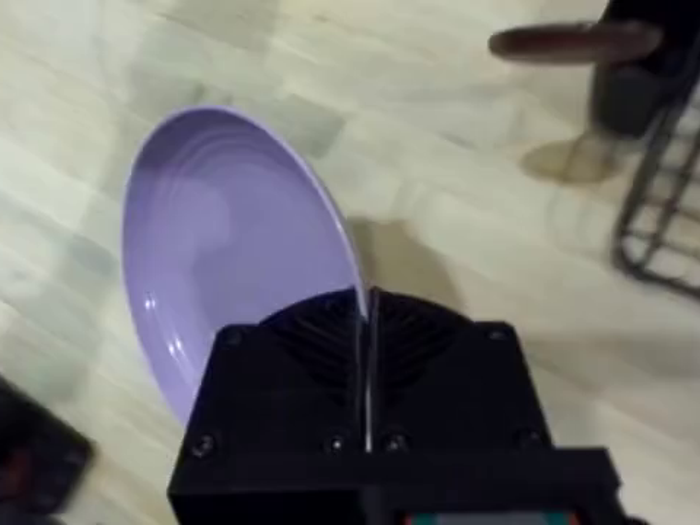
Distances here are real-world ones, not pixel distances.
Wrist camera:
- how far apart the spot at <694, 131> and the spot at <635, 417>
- approx 22.4 cm
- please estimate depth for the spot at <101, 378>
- Maybe 49.1 cm.
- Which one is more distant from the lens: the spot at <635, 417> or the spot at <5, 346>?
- the spot at <5, 346>
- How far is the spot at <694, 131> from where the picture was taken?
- That's 40.6 cm.
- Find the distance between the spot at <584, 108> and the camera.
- Looks like 42.8 cm.
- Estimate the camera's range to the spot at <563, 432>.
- Looks like 40.3 cm.
